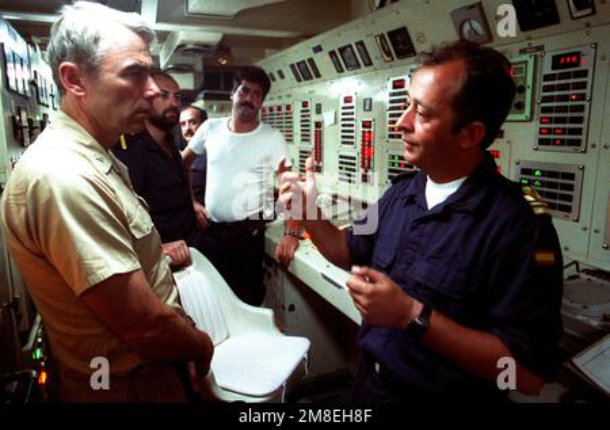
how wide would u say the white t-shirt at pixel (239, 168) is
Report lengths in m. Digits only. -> 0.477
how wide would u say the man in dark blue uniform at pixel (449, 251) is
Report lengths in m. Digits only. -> 0.584
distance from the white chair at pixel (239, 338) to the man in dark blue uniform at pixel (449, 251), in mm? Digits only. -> 1056
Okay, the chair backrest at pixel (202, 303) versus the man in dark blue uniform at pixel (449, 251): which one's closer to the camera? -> man in dark blue uniform
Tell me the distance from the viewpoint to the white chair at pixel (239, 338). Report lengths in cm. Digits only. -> 220.5
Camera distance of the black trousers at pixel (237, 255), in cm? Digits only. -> 276.4
